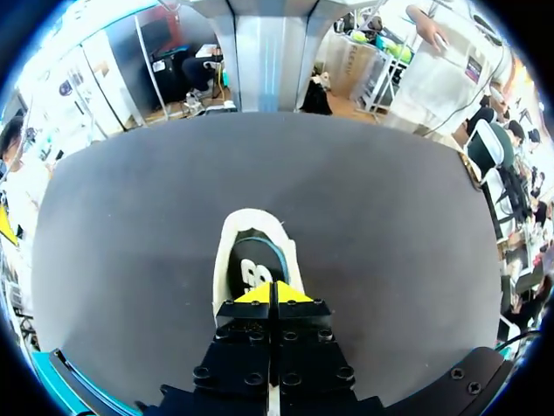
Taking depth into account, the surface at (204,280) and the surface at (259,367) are 20cm apart.
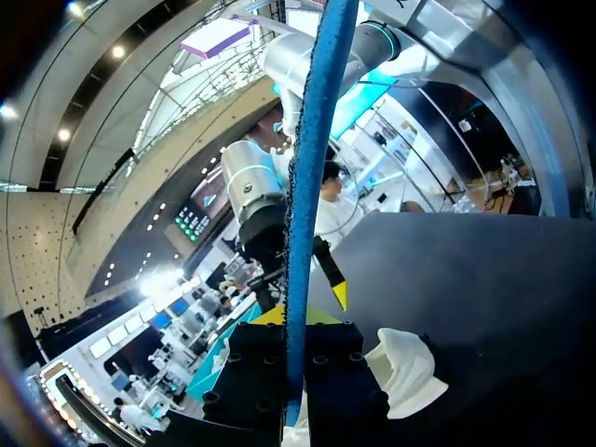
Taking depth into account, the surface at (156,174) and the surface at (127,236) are 227cm apart.
